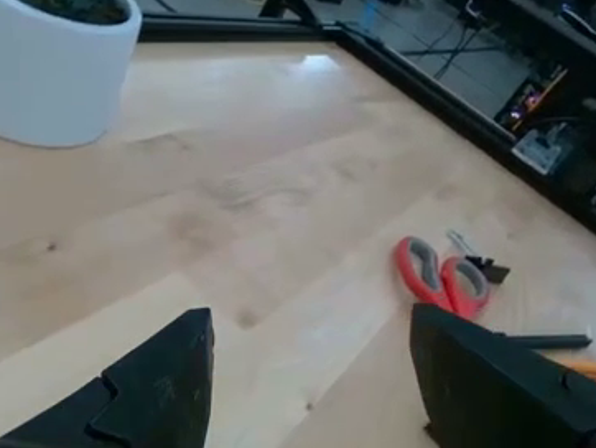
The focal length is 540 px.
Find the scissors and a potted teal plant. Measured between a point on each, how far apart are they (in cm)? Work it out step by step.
Scissors: pixel (450, 287), depth ≈ 35.0 cm
Potted teal plant: pixel (41, 23), depth ≈ 24.3 cm
Gap across the image ≈ 26.1 cm
Depth gap = 35.0 − 24.3 = 10.7 cm
Distance = √(gap across the image² + depth gap²) = √(26.1² + 10.7²) = 28.2 cm
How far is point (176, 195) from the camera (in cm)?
30.9
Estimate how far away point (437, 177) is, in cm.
52.9
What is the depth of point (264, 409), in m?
0.225
